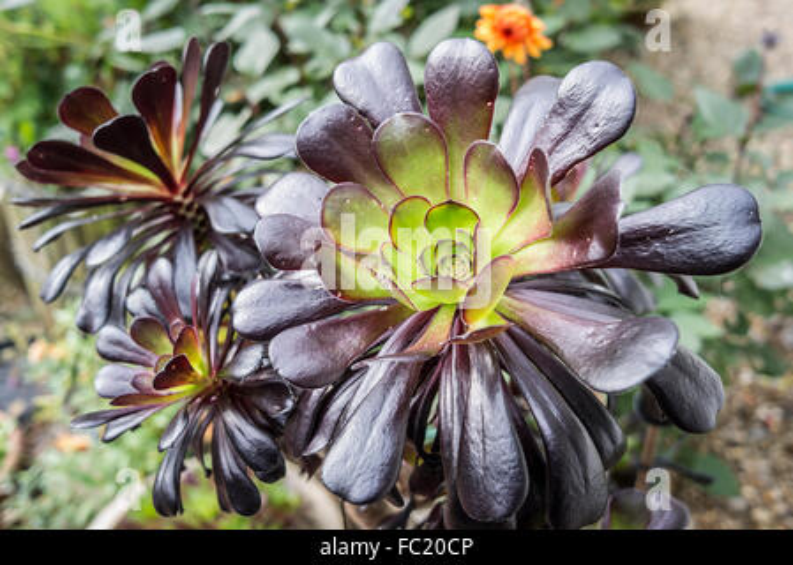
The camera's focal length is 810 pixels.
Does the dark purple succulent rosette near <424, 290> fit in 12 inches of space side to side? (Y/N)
Y
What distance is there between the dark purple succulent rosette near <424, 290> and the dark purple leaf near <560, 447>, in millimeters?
74 millimeters
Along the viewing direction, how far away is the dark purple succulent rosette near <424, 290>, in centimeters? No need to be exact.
30 centimeters
